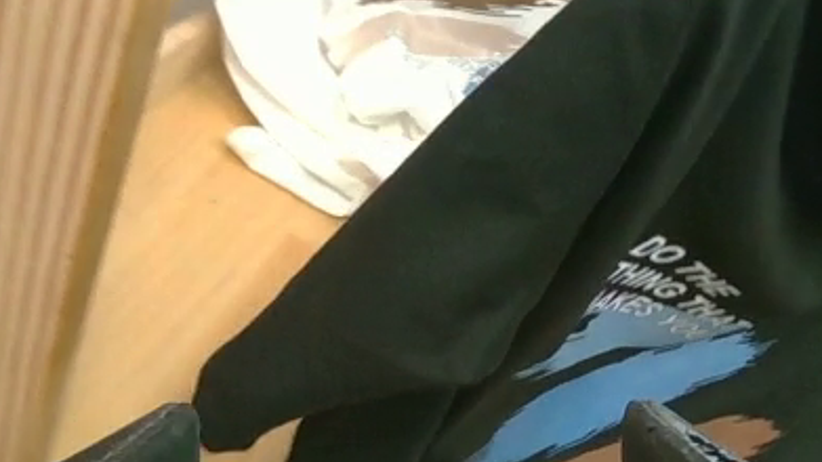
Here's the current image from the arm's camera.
Input: After a 6.6 cm push forward along its pointing axis, is the end effector still shy of the t-shirt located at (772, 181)?
Output: Yep.
Input: Must the jaws be moved left so they line up with the t-shirt?
Output: Nope.
